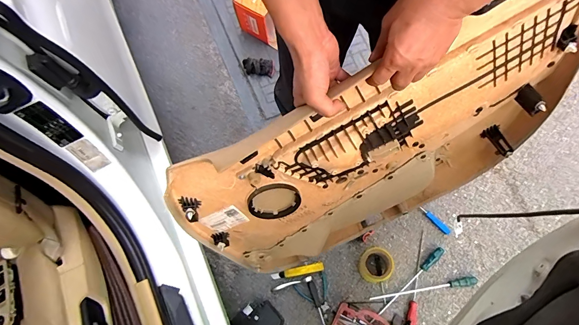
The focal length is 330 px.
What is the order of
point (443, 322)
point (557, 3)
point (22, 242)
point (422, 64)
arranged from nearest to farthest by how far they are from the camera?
point (422, 64) < point (557, 3) < point (22, 242) < point (443, 322)

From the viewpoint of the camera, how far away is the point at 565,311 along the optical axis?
507 mm

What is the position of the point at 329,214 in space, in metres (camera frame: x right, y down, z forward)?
(0.095, 0.123, 0.773)

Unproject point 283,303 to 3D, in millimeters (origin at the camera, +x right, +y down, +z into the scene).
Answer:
(-21, 482, 1117)

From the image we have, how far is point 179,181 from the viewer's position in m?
0.616

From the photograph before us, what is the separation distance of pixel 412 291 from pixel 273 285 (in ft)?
1.593

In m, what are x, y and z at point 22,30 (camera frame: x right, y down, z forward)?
(-0.453, -0.223, 0.590)

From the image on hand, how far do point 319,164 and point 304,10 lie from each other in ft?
0.845

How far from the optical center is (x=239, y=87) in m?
1.369

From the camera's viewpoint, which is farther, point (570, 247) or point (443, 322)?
point (443, 322)

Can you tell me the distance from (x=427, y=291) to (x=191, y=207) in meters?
0.910

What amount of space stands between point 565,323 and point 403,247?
0.701m

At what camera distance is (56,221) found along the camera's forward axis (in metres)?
0.775

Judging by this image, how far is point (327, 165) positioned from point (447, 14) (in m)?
0.291

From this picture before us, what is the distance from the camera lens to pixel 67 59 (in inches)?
26.67

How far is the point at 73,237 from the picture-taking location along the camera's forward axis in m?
0.776

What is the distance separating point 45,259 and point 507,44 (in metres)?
0.984

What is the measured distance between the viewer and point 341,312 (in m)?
1.079

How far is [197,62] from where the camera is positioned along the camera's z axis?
1.396 meters

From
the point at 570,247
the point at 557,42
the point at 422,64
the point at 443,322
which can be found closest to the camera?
the point at 422,64

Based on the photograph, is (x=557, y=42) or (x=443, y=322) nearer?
(x=557, y=42)

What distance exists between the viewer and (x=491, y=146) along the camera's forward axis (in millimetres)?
797

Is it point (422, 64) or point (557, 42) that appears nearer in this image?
point (422, 64)
